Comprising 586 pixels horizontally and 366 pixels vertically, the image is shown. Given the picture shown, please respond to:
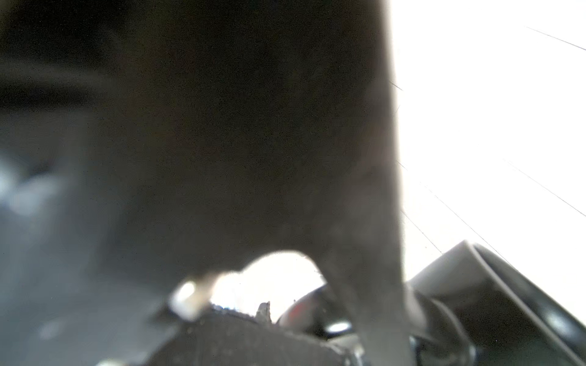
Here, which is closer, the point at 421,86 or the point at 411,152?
the point at 421,86

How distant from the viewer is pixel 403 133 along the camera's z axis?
0.444m

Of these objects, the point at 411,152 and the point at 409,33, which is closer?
the point at 409,33

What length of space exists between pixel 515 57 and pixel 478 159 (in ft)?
0.452

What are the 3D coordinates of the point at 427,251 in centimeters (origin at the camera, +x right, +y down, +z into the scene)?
(31.1, 10.9, 43.9)

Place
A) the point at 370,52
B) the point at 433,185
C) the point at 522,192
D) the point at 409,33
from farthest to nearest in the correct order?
the point at 433,185, the point at 409,33, the point at 522,192, the point at 370,52

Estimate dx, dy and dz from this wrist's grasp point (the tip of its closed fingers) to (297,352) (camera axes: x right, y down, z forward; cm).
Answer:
(0.4, -1.8, -4.9)

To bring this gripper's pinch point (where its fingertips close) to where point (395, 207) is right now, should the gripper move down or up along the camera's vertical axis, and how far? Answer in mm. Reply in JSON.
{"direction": "up", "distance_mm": 48}

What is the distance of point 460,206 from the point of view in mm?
398

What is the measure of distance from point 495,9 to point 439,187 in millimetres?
261

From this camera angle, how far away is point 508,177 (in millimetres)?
323

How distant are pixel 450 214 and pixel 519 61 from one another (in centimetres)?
25.0

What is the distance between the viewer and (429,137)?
1.322 ft

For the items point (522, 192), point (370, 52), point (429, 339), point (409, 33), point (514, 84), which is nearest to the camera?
point (370, 52)

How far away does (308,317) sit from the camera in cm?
6.1

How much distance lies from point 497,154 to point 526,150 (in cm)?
3.1

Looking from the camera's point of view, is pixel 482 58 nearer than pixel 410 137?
Yes

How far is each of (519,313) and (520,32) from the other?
0.391m

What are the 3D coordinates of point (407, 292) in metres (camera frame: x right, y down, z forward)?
(0.039, 0.028, 0.064)

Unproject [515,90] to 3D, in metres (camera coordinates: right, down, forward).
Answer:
(0.323, -0.139, 0.285)

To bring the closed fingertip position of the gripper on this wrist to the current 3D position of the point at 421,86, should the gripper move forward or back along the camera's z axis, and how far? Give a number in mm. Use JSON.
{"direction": "forward", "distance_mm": 289}

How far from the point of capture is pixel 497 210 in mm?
349

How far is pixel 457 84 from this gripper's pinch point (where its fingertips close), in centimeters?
43.9

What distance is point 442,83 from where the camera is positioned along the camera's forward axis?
35.4cm

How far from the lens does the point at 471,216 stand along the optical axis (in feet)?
1.269

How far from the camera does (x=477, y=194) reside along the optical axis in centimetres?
36.6

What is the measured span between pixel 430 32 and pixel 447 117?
13.6 cm
